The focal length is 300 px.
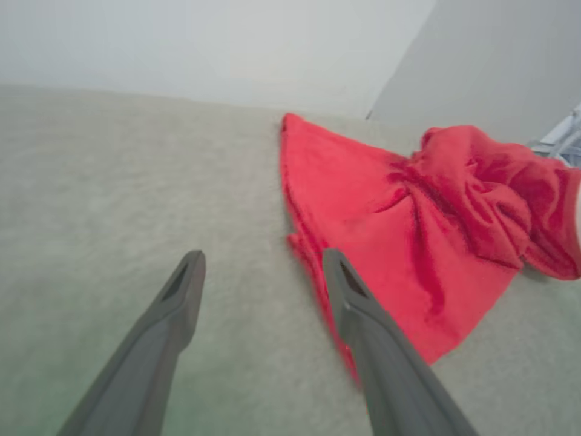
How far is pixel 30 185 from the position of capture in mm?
163

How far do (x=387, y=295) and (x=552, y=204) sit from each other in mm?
170

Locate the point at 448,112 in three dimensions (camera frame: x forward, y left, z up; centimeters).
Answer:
(83.5, -43.7, 29.2)

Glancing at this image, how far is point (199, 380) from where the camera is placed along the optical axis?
0.134m

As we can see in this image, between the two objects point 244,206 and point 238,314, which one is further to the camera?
point 244,206

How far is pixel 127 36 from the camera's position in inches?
13.67

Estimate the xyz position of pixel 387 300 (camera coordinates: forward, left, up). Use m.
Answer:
(0.190, -0.060, -0.052)

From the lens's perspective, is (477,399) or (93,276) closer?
(93,276)

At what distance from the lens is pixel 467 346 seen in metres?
0.207

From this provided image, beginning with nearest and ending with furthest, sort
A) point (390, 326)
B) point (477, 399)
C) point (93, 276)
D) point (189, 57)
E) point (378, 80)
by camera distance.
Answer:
point (390, 326) → point (93, 276) → point (477, 399) → point (189, 57) → point (378, 80)

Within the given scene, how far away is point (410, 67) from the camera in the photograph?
0.666 m

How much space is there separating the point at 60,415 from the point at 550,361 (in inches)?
12.43

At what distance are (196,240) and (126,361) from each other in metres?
0.120

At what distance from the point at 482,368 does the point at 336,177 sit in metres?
0.170

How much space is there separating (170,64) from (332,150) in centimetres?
28.3

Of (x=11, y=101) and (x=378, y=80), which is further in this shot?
(x=378, y=80)

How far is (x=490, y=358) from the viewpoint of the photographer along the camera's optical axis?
210 millimetres

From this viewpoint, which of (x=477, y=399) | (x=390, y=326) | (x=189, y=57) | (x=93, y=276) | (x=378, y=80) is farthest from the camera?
(x=378, y=80)

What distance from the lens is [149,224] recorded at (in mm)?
175

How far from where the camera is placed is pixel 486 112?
867 mm

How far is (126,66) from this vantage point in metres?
0.373

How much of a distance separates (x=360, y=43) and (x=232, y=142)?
1.245ft

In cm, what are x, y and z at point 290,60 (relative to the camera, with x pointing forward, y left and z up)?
(47.1, 0.0, 25.6)
